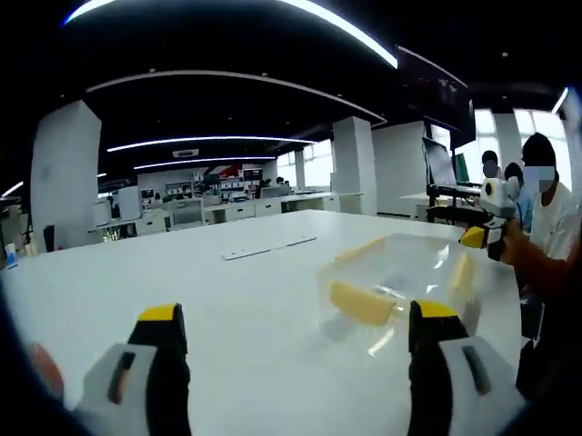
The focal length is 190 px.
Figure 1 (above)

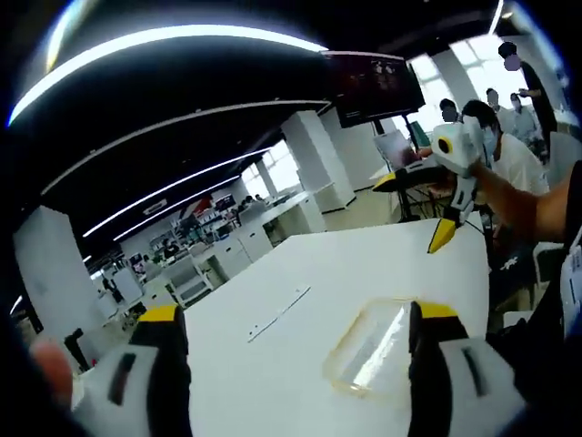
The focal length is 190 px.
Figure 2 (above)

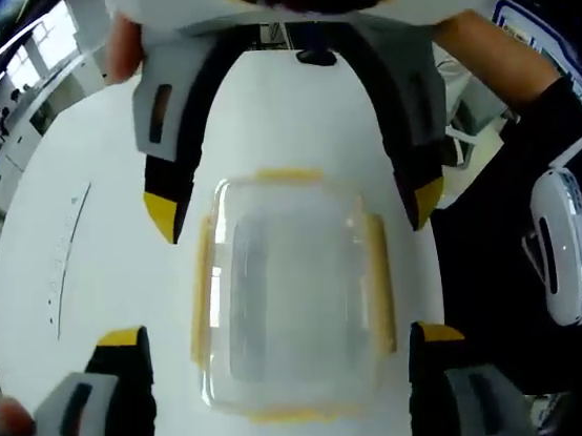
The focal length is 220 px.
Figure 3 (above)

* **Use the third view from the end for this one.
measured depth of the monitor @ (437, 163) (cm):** 73
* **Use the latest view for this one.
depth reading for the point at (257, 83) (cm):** 39
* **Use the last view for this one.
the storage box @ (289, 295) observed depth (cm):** 22
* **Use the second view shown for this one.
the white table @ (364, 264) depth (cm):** 63
